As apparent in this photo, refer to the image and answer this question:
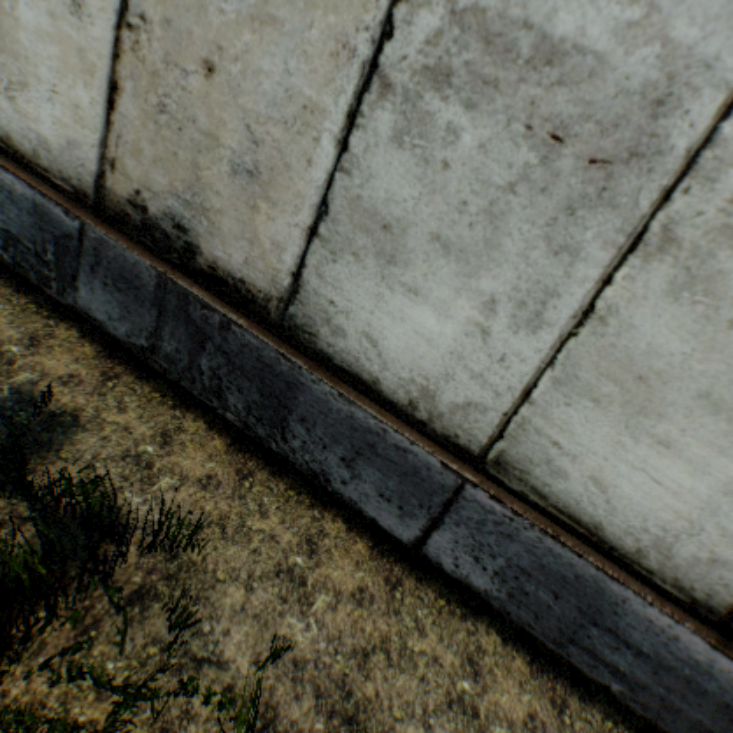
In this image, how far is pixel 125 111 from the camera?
2690mm

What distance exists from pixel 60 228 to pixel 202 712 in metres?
2.51

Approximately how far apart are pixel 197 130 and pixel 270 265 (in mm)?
699

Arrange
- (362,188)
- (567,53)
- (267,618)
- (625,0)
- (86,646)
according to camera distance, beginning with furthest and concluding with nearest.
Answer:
(267,618)
(86,646)
(362,188)
(567,53)
(625,0)

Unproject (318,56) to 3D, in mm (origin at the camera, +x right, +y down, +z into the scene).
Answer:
(-189, -1237, 2125)

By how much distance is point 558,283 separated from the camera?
6.89 ft

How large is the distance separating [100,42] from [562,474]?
2.90 m

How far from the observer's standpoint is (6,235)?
3.48m

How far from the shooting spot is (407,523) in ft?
9.87

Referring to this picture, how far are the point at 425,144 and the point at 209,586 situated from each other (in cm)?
220

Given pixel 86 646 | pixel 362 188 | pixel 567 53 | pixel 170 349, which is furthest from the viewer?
pixel 170 349

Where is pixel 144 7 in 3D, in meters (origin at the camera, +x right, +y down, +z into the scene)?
(-0.97, -1.58, 2.38)

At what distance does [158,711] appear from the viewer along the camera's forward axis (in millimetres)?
2258

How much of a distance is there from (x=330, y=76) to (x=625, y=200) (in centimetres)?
124

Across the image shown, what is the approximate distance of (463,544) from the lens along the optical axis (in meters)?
2.89

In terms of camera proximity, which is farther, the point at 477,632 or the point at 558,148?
the point at 477,632

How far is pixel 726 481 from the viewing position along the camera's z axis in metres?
2.15

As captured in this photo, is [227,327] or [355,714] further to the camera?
[227,327]

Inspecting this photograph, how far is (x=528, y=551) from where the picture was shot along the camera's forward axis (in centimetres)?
272

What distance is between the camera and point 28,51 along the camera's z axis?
2801 millimetres

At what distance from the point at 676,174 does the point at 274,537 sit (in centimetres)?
251

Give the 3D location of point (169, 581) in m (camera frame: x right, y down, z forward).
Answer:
(-0.87, 0.94, 2.75)

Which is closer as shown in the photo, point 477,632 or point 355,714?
point 355,714
